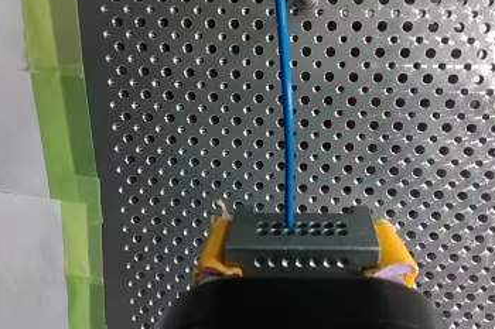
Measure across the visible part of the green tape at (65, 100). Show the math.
Actual span ~ 4.8 cm
Opposite edges: (45, 161), (93, 155)
Span in pixels = sqrt((93 - 45)**2 + (161 - 155)**2) = 48 px
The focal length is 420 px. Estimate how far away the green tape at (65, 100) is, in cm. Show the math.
Distance = focal length * actual span / span in pixels = 420 * 4.8 / 48 = 42.0 cm
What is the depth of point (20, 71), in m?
0.379
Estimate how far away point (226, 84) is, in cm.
37.0
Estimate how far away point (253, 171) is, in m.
0.386
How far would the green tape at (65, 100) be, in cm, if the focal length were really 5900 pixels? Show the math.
Distance = focal length * actual span / span in pixels = 5900 * 4.8 / 48 = 590.0 cm
